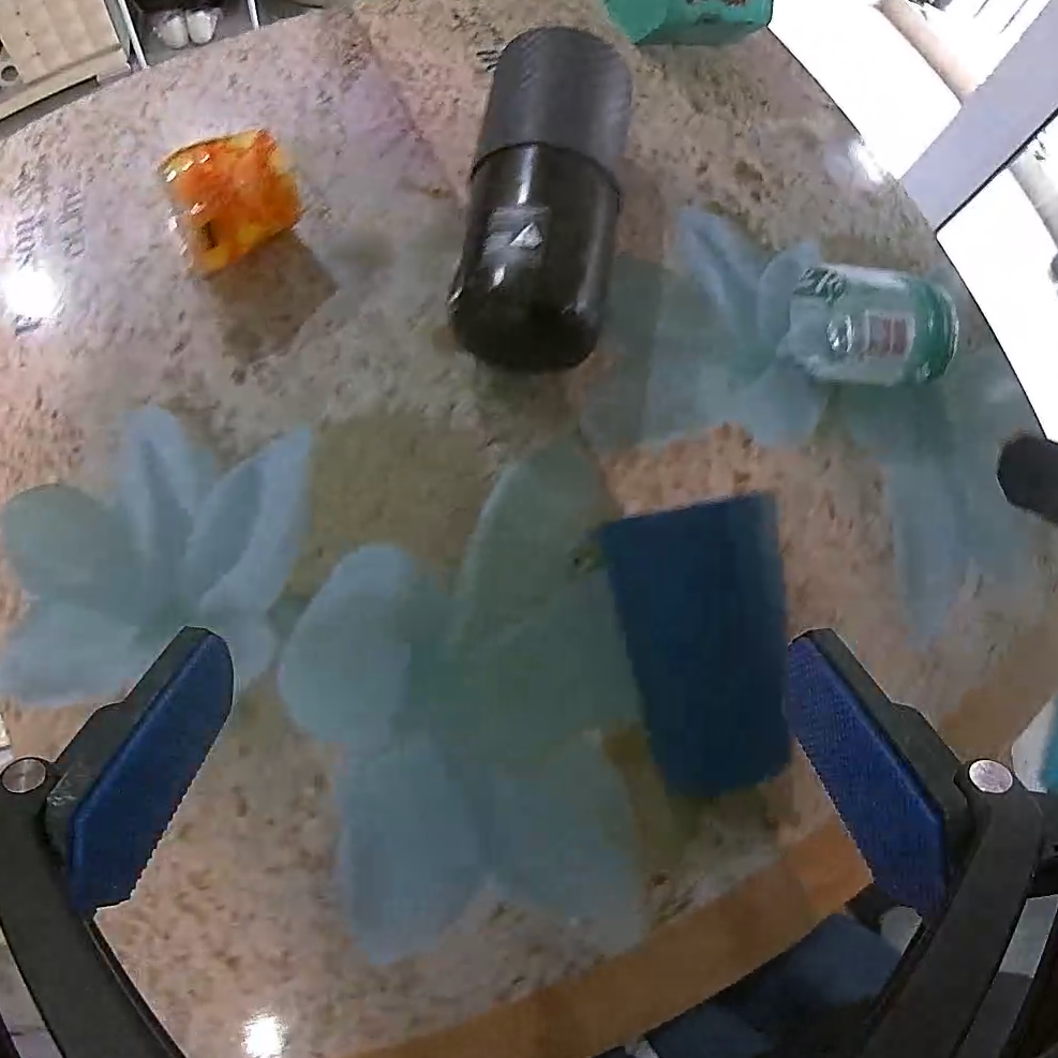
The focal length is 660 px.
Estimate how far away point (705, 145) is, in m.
0.384
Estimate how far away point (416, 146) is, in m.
0.352
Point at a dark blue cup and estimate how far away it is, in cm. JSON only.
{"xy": [698, 641], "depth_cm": 23.4}
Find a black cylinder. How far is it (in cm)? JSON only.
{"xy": [542, 223], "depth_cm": 26.1}
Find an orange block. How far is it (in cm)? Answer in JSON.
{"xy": [232, 196], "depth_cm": 26.5}
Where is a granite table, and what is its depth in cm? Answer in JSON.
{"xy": [360, 250], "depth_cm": 32.6}
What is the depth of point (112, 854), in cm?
6.2
